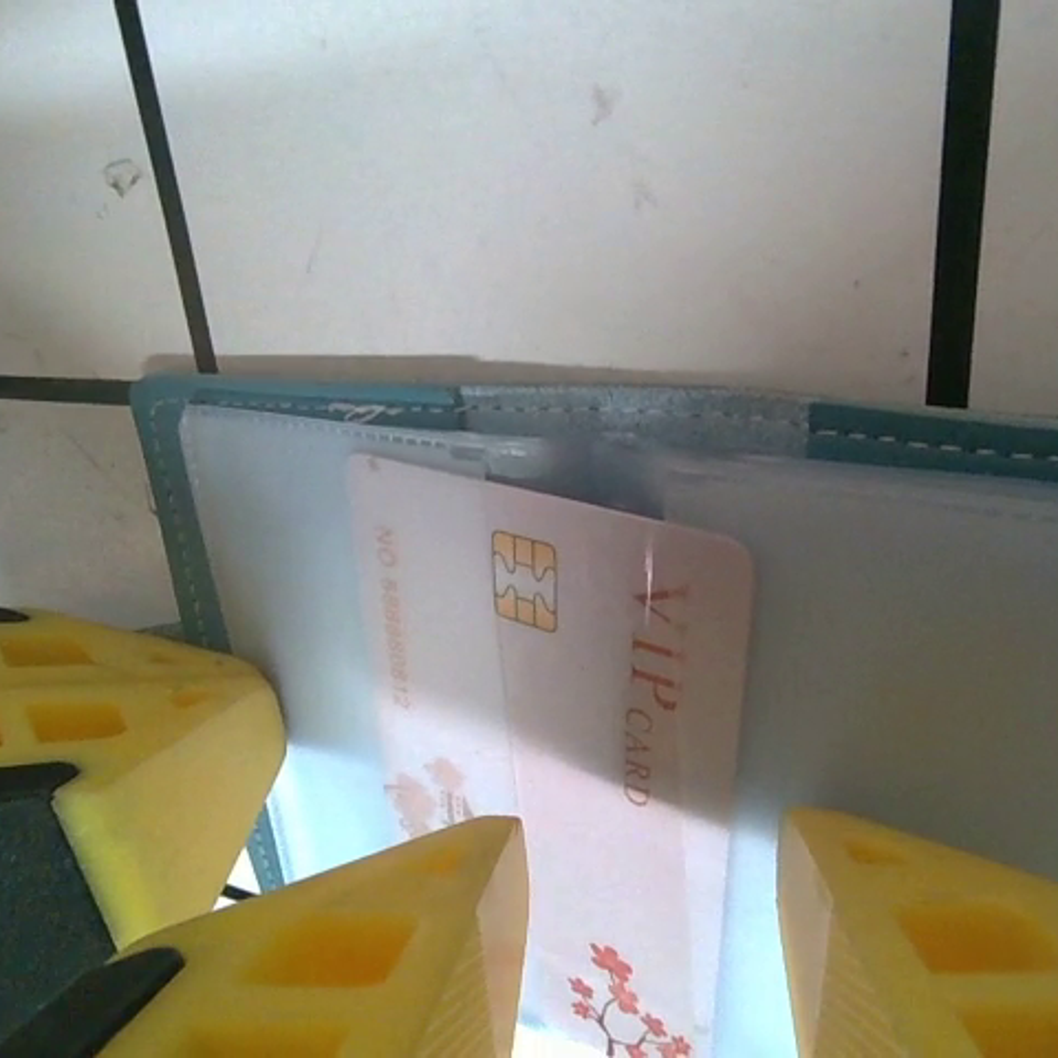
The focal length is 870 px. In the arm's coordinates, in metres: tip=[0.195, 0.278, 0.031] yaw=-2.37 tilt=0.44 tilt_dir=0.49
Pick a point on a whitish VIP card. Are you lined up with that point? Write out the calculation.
Whitish VIP card: at (569, 664)
Going straight down, the gripper lands at: (685, 805)
Error right in the picture ≈ -0.015 m
Error up in the picture ≈ 0.016 m
Picture right, in the arm's axes = (cos(yaw), sin(yaw)) = (cos(-2.37), sin(-2.37)) = (-0.717, -0.697)
Picture up, in the arm's axes = (-sin(yaw), cos(yaw)) = (0.697, -0.717)
Move = error right * picture right + error up * picture up = -0.015 * (-0.717, -0.697) + 0.016 * (0.697, -0.717) = (0.022, -0.001) m
Target = tip + move = (0.195, 0.278) + (0.022, -0.001) = (0.217, 0.277) m
Distance to move = sqrt(0.022^2 + (-0.001)^2) = 0.022 m
Lined up (within 0.02 m)? 0.022 >= 0.02, so no
